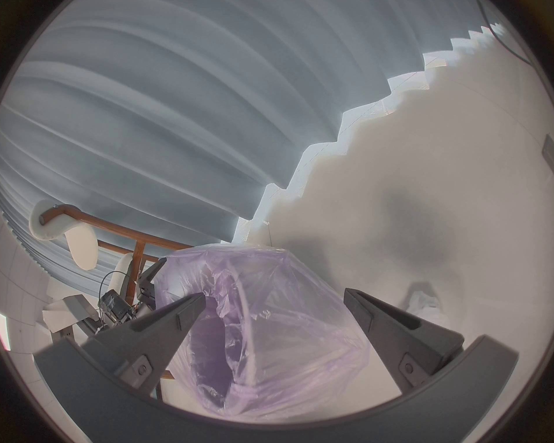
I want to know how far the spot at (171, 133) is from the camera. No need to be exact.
Looks like 349 mm.
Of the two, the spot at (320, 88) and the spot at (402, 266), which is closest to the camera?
Closer: the spot at (402, 266)
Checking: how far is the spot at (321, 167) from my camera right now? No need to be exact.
437 mm, roughly.
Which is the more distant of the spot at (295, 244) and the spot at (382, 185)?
The spot at (295, 244), it's more distant.
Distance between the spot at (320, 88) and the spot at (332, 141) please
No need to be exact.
Around 164 mm, point to point.
